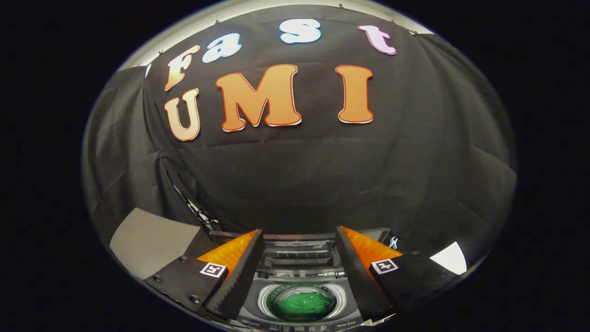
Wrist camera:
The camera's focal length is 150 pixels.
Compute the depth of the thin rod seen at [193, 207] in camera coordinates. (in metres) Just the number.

1.005

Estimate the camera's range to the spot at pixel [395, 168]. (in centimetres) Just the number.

67.4

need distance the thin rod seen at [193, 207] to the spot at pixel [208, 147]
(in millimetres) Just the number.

699

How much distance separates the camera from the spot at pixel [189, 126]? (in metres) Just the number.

0.639

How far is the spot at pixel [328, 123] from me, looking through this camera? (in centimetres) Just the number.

60.3

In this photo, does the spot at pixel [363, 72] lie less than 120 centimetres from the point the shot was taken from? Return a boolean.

True

